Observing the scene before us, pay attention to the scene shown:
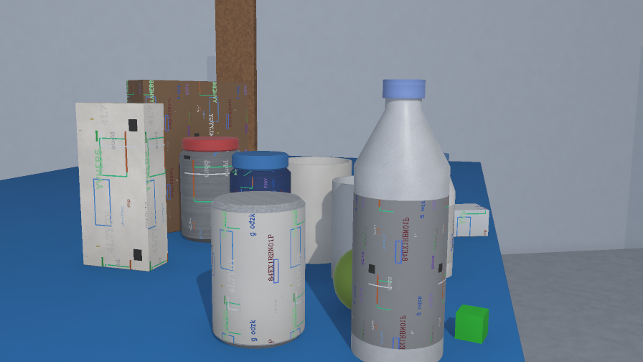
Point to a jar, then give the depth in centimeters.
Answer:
(203, 181), 74.6 centimeters

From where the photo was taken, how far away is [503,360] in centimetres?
42.9

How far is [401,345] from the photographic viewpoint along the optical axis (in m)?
0.411

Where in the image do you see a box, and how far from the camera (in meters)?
(123, 184), 0.630 meters

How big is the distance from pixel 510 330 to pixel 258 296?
0.694ft

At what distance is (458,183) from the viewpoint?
51.28 inches

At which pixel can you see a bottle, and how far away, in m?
(400, 234), 0.400 m

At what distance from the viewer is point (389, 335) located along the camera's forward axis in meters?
0.411

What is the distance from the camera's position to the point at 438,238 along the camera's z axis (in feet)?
1.344

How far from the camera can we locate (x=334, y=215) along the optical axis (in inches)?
23.75

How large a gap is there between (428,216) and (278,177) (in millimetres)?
223

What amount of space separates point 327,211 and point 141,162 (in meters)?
0.209

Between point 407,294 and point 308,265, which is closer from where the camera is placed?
point 407,294

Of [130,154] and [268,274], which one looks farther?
[130,154]

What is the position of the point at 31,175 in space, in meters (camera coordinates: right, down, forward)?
(-0.672, -0.012, 1.367)

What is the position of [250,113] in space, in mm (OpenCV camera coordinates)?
(-281, -267, 2319)

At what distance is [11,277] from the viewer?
2.007 ft

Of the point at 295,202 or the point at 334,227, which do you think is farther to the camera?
the point at 334,227

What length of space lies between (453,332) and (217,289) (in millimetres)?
194

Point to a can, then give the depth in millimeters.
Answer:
(257, 268), 432 millimeters

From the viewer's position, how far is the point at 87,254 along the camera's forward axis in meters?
0.655
